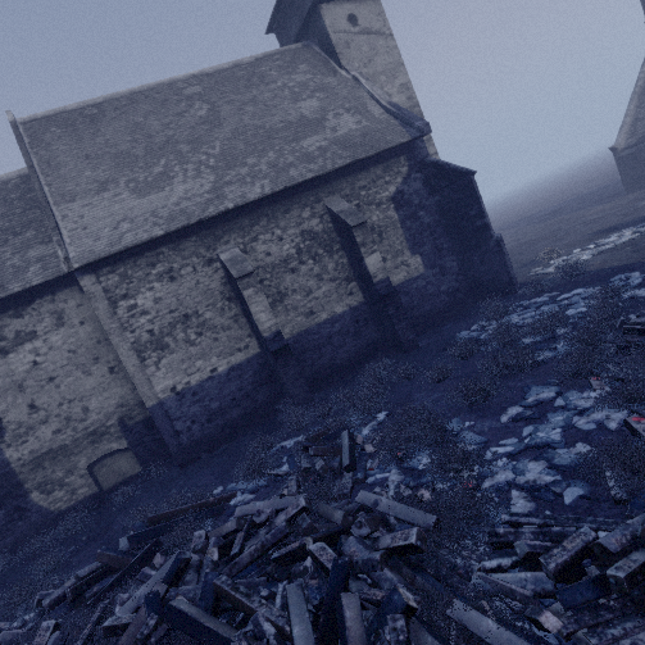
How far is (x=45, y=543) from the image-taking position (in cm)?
1093

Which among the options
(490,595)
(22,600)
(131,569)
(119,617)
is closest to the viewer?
(490,595)

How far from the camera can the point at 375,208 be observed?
51.3 feet

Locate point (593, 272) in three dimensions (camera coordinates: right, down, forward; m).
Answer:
(9.12, -1.65, 14.38)

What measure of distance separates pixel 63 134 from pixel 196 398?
10.7 metres

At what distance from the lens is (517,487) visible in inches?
225

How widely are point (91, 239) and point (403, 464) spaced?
11.1 metres

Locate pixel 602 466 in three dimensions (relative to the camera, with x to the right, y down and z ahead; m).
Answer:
(3.56, 1.84, 5.29)

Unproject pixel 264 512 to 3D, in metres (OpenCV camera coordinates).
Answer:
(-0.94, 3.09, 6.47)

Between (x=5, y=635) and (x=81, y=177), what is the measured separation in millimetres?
12802

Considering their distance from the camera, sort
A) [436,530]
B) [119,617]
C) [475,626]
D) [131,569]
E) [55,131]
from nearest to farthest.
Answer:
[475,626] < [436,530] < [119,617] < [131,569] < [55,131]

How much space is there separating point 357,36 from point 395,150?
247 inches

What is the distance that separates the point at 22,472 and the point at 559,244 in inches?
986

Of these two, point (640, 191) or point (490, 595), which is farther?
point (640, 191)

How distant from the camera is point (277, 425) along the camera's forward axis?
42.7ft

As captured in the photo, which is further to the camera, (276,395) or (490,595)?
(276,395)

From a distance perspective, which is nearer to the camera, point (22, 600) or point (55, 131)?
point (22, 600)

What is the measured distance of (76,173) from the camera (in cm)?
1385

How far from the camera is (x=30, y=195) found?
14214 mm

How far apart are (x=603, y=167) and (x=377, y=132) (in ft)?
235

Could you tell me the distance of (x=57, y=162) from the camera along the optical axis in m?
14.0

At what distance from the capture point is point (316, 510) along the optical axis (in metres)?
6.51

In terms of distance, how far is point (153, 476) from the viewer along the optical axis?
43.1ft
